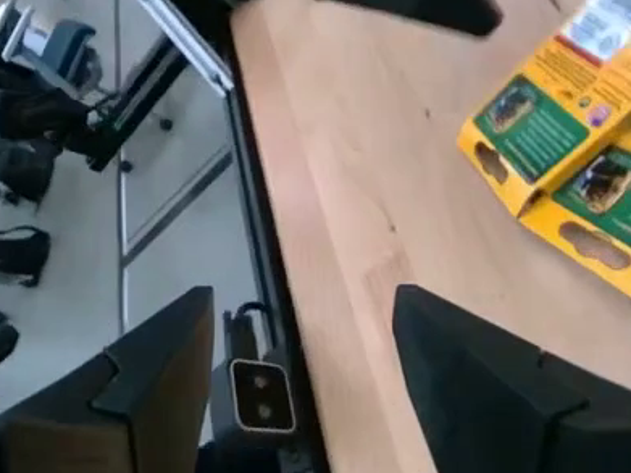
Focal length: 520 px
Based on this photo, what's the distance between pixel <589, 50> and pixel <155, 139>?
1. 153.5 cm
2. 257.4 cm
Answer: 2.
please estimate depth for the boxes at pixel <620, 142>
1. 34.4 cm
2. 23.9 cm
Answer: 2.
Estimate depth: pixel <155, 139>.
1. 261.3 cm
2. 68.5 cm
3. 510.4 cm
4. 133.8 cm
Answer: 1.
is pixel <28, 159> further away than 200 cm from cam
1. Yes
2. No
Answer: 1.
